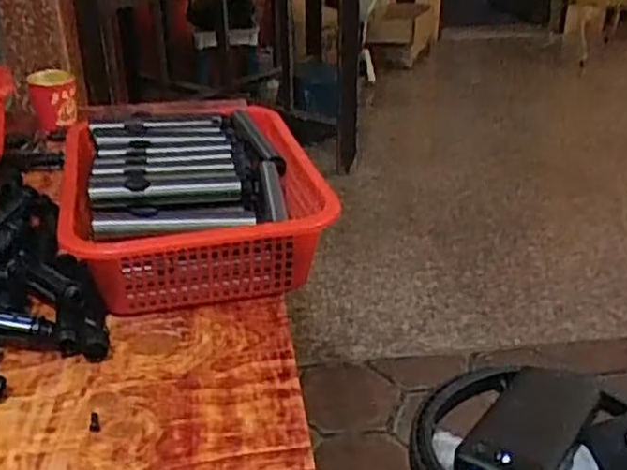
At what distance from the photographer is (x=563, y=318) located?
1735 mm

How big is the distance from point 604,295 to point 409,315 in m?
0.508

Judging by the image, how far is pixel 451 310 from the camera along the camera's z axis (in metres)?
1.773

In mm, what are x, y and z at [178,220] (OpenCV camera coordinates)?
(-117, -13, 613)

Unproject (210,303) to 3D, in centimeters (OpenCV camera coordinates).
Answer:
(-9.6, 6.4, 66.1)

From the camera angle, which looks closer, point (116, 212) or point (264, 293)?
point (116, 212)

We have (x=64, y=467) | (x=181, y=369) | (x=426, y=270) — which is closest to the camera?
(x=64, y=467)

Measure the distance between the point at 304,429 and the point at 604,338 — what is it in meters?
1.352

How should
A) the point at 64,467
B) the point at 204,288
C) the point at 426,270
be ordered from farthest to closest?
the point at 426,270, the point at 204,288, the point at 64,467

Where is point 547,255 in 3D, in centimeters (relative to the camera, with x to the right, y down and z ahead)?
(64.4, 5.5, 200.0)

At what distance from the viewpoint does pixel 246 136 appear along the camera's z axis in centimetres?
80.5

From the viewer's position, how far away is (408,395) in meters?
1.481

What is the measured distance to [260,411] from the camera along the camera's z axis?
544mm

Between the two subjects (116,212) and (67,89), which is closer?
(116,212)

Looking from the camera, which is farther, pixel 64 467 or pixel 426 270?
pixel 426 270

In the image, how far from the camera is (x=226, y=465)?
19.63 inches

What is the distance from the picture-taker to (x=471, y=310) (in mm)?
1768

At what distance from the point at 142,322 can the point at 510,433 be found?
329 mm

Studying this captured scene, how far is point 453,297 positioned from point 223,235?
1.300m

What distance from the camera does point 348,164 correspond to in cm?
264.7

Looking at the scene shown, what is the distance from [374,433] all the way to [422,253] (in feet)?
2.261

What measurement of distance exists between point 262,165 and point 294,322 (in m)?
0.973

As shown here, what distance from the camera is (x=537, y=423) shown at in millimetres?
603
